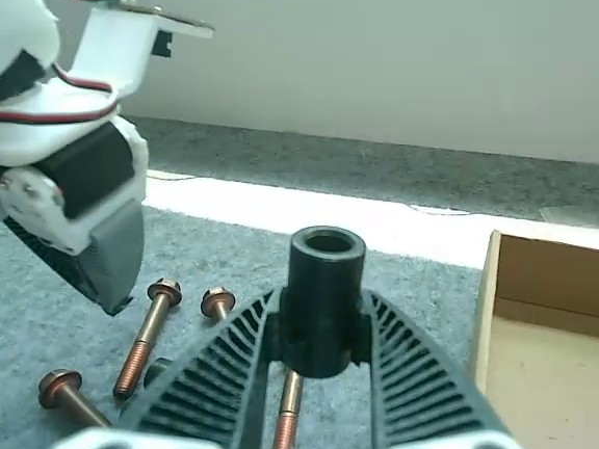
(1) What size is the held sleeve near (324,273) along its longest edge? Answer in centimetres. Return JSON.
Solution: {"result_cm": 3.9}
(2) How much jaw opening does the held sleeve near (324,273) require? Answer in centimetres. Return JSON.
Solution: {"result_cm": 1.9}
(3) What's the depth to the held sleeve near (324,273)? Answer in centimetres. Return JSON.
Solution: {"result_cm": 10.9}
(4) Need depth of the lone bolt near (283,419) from the camera. Answer in centimetres. Return JSON.
Solution: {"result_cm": 22.2}
